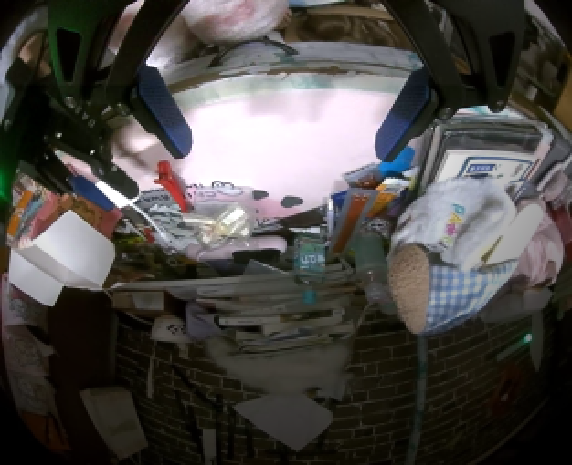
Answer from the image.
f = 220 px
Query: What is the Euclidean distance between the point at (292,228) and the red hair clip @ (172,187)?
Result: 19 centimetres
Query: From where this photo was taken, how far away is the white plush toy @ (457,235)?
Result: 16 centimetres
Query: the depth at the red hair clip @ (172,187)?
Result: 24 centimetres
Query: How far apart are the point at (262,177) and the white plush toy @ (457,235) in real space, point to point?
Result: 22 centimetres
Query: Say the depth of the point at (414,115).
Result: 7 centimetres
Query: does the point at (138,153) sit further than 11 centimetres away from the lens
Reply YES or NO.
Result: YES
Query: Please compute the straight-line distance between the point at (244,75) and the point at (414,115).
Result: 13 centimetres
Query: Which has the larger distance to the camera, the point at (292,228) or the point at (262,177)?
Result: the point at (292,228)
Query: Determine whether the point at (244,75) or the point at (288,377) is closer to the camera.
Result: the point at (244,75)
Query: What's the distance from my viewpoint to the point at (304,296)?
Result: 32 centimetres
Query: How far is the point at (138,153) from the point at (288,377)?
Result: 54 centimetres
